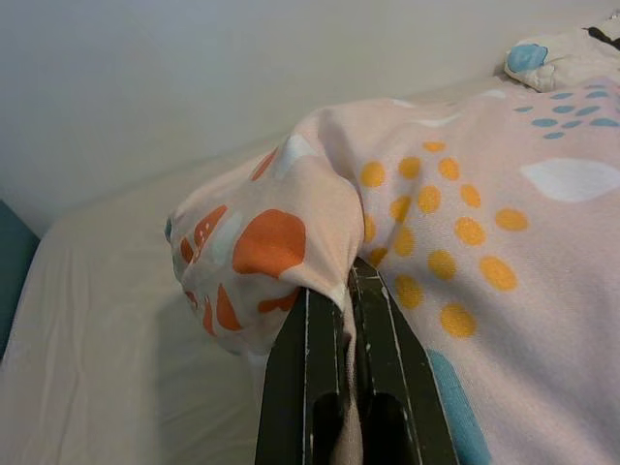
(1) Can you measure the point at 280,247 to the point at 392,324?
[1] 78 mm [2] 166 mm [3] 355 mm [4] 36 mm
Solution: [4] 36 mm
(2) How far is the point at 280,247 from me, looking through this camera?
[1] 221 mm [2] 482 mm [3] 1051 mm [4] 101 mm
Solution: [4] 101 mm
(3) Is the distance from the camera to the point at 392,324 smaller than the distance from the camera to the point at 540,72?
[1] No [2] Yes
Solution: [2] Yes
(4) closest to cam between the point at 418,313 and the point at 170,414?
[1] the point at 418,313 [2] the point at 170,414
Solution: [1] the point at 418,313
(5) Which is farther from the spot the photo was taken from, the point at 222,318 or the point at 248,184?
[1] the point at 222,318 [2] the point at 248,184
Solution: [2] the point at 248,184
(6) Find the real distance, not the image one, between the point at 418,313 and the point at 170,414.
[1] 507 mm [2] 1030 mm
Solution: [1] 507 mm
